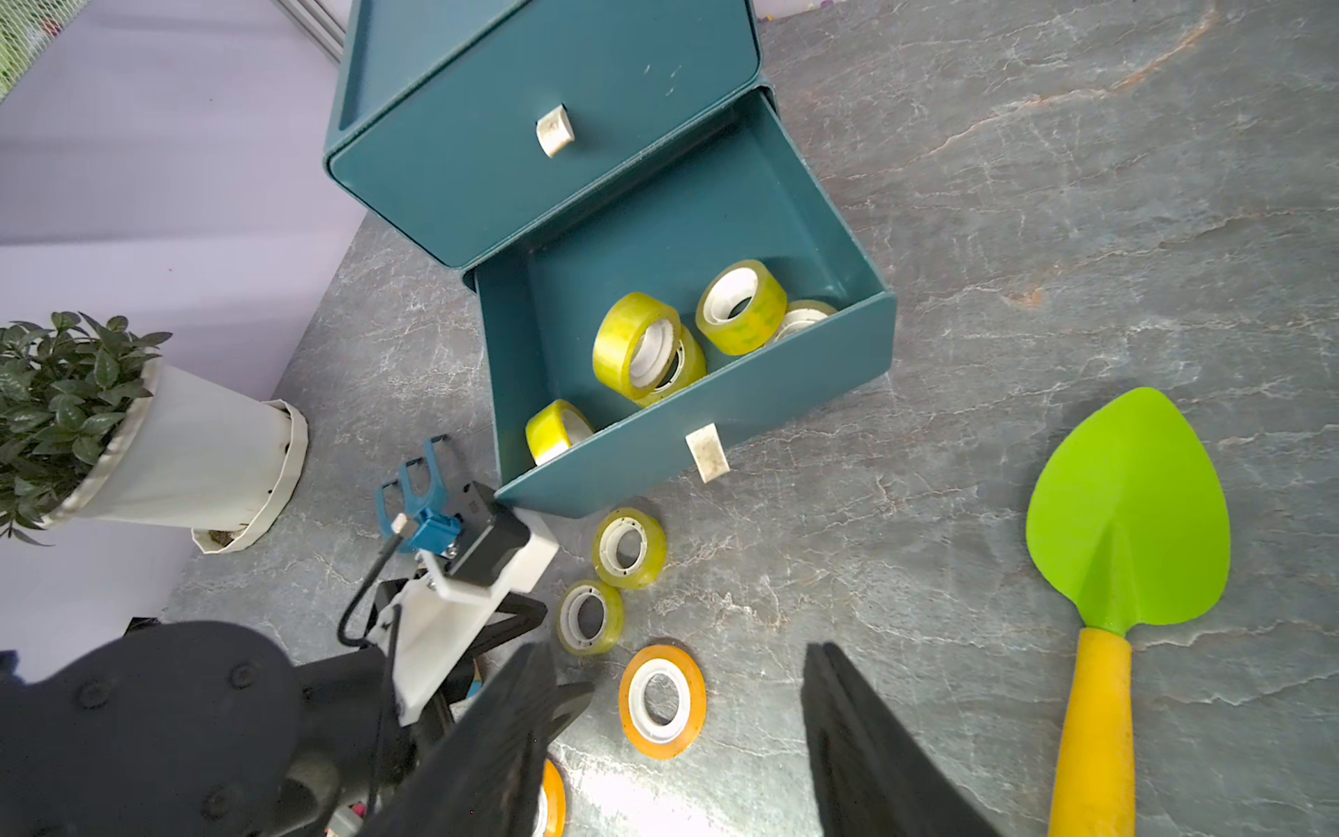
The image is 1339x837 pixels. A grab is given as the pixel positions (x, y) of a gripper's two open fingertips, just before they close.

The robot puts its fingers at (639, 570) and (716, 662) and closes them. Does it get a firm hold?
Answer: No

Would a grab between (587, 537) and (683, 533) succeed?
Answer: Yes

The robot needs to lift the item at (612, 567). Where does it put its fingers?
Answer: [[590, 523], [682, 579]]

